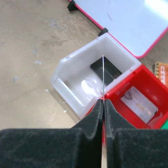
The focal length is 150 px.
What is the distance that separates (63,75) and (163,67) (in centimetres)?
28.4

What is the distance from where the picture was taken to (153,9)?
0.364 m

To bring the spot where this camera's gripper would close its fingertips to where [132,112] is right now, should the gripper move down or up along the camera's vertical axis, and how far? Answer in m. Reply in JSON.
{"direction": "down", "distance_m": 0.052}

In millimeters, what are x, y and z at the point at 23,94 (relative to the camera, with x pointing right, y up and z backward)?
(-144, -25, -386)

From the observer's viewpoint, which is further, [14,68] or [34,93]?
[14,68]

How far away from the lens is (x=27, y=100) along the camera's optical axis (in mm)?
379

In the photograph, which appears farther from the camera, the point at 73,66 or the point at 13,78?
the point at 13,78

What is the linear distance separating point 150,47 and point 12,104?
0.364m

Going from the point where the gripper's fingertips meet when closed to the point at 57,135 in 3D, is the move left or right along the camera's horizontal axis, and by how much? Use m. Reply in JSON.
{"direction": "left", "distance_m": 0.025}

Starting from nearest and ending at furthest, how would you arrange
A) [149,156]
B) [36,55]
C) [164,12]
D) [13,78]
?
[149,156] < [164,12] < [13,78] < [36,55]

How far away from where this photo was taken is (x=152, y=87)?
337 millimetres

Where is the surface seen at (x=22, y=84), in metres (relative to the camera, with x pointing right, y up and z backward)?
(-0.149, -0.002, -0.397)

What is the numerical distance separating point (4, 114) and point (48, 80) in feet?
0.403

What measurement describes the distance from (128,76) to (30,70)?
252 mm

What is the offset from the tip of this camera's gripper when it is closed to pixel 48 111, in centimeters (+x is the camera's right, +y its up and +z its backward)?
(-10.1, -4.6, -21.9)

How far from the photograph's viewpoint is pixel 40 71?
41.6cm

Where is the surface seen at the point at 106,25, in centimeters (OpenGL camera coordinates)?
(6.7, 17.0, -44.1)

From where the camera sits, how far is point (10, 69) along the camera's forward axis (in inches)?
16.42

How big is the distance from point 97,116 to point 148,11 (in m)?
0.378

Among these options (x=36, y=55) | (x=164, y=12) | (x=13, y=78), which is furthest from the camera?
(x=36, y=55)

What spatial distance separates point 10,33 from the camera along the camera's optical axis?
0.471m

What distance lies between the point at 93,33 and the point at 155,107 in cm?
28.8

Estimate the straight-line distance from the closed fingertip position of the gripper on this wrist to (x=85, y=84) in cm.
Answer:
25.2

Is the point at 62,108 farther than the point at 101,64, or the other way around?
the point at 101,64

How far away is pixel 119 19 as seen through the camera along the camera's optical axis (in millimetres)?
417

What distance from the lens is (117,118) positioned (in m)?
0.093

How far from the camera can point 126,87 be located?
1.184ft
